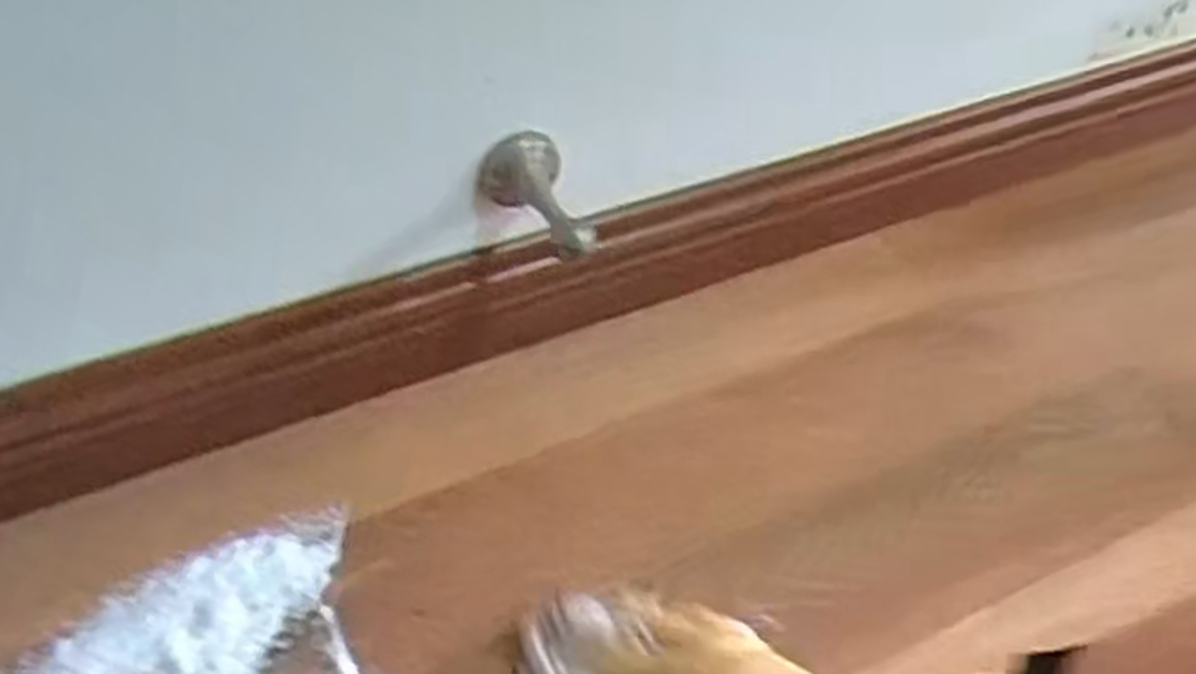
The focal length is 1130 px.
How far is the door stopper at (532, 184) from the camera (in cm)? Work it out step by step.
Edges: (489, 148), (595, 246)
Actual size ≈ 7.8 cm
Apparent size = √((595 - 489)² + (246 - 148)²) = 144 px
Depth = focal length · actual size / apparent size = 1130 · 7.8 / 144 = 61.2 cm
